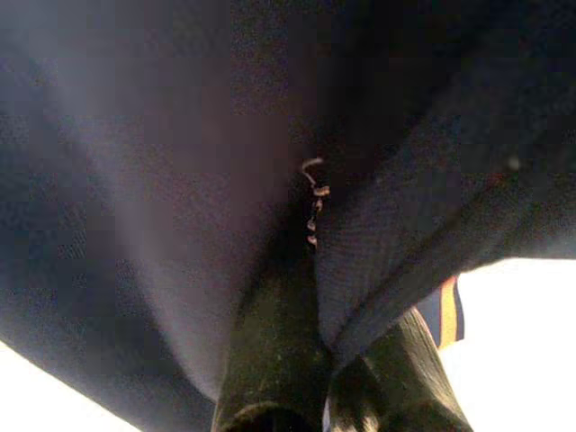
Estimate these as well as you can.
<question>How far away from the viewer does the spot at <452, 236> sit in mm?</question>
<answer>61 millimetres</answer>
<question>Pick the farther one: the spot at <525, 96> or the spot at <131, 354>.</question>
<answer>The spot at <131, 354></answer>
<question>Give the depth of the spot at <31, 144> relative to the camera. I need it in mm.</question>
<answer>77 millimetres</answer>
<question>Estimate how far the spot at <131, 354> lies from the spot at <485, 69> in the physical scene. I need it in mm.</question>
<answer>103 millimetres</answer>
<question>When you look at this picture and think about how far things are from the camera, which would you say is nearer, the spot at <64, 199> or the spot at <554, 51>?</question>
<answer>The spot at <554, 51></answer>
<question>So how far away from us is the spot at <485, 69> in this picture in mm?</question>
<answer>61 millimetres</answer>
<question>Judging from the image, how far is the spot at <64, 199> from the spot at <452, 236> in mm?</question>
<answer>82 millimetres</answer>
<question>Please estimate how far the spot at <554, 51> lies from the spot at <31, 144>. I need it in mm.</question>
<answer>100 millimetres</answer>
